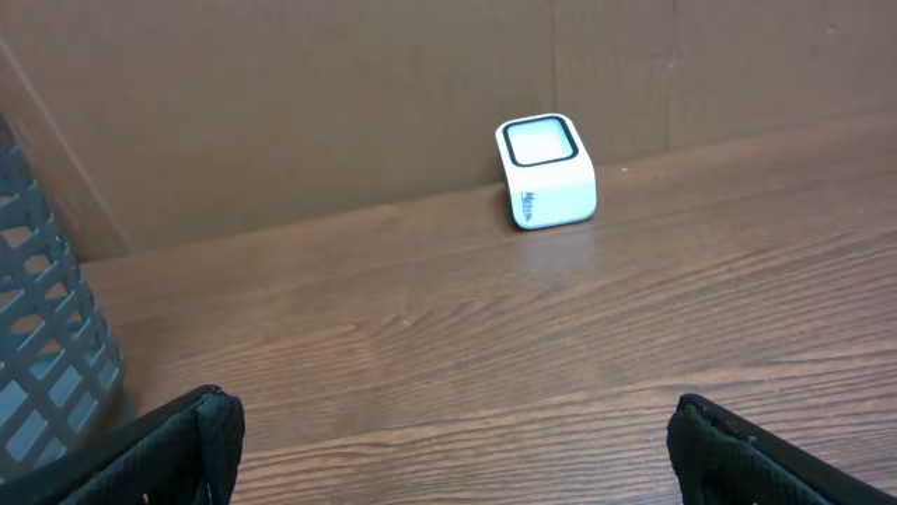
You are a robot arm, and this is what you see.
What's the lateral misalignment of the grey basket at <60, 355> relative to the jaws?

24.2 cm left.

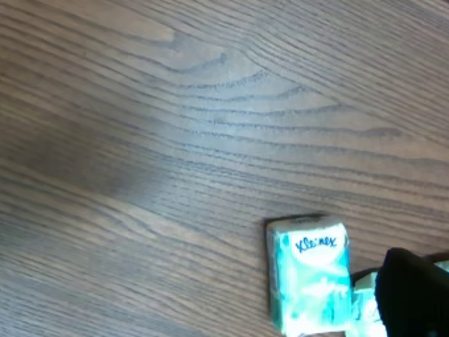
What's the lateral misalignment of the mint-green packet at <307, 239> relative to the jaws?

9.0 cm right.

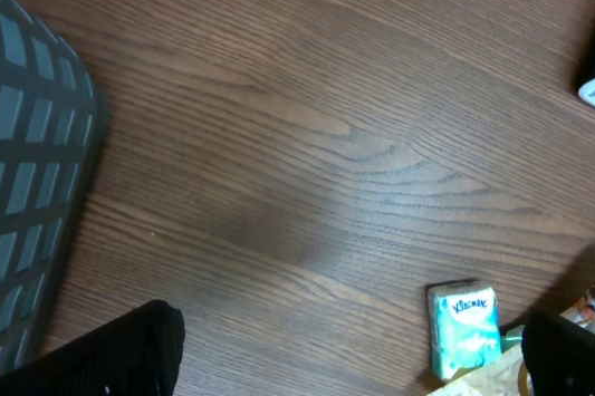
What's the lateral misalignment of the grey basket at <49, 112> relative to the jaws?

15.3 cm left.

